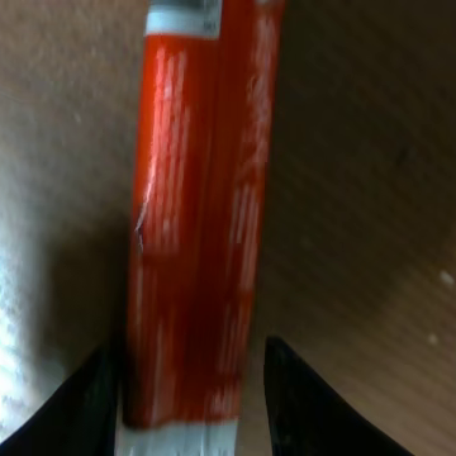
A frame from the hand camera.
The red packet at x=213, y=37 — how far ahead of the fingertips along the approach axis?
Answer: 0.009 m from the fingertips.
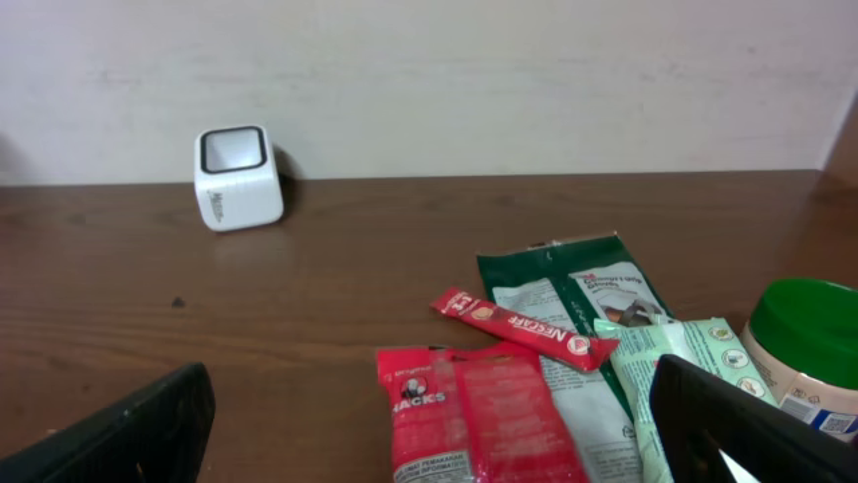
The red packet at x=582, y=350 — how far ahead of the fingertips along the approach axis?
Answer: 0.158 m from the fingertips.
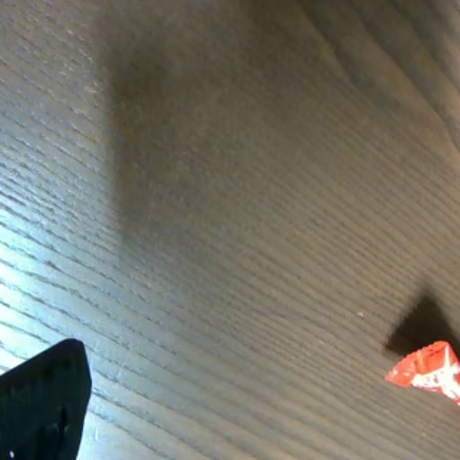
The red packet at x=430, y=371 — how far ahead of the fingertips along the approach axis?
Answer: 0.095 m from the fingertips.
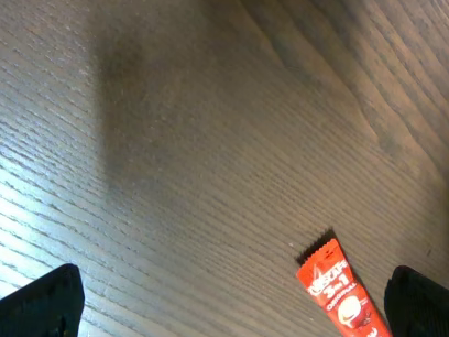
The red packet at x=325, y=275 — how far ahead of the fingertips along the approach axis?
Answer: 0.106 m from the fingertips.
